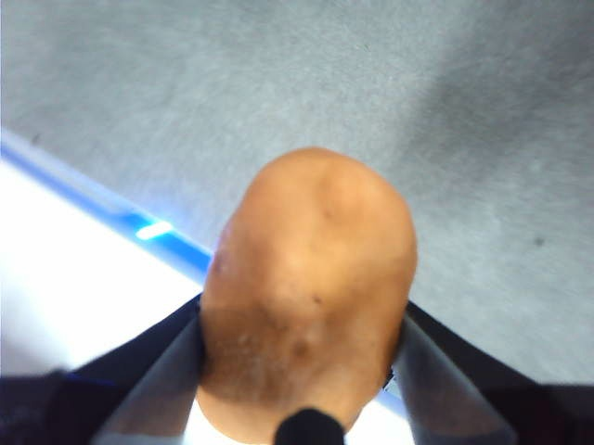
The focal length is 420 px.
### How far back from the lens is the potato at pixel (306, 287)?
9.2 centimeters.

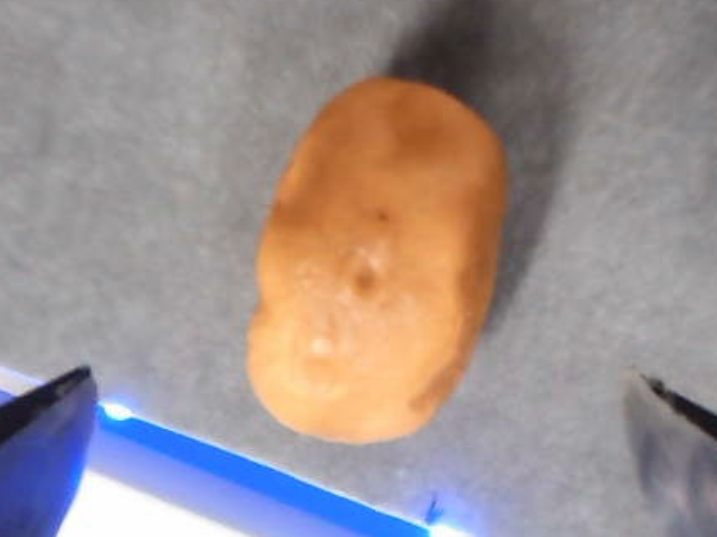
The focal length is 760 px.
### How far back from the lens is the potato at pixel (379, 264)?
15.9 centimeters.

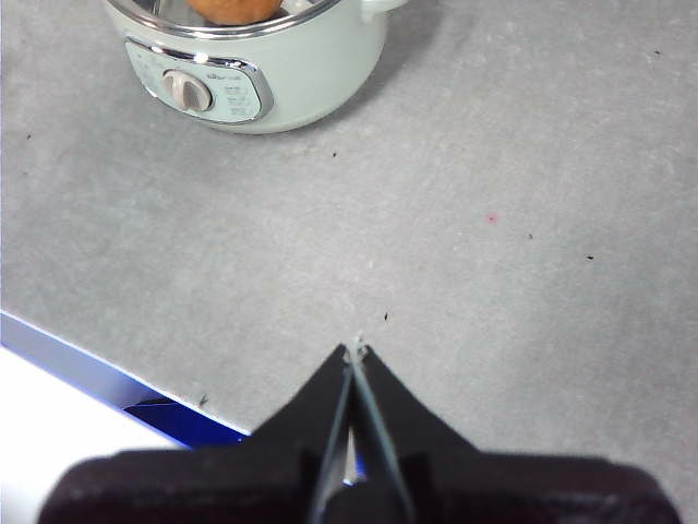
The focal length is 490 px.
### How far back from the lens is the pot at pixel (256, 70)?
37.7 centimeters.

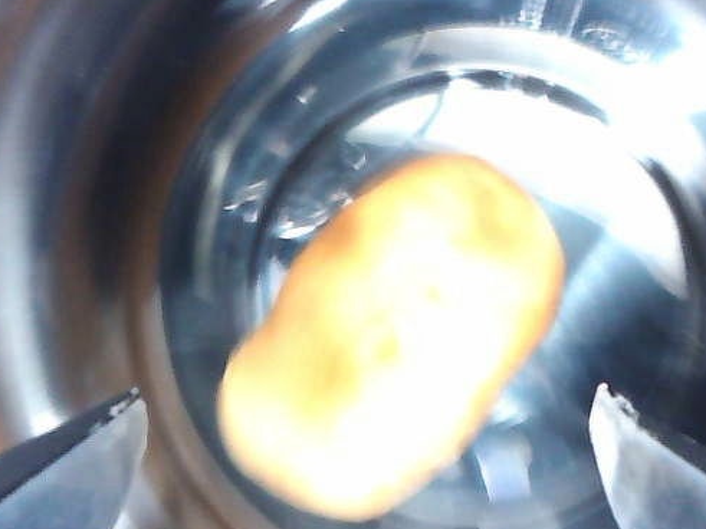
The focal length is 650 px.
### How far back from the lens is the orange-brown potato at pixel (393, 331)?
12.7 centimeters.

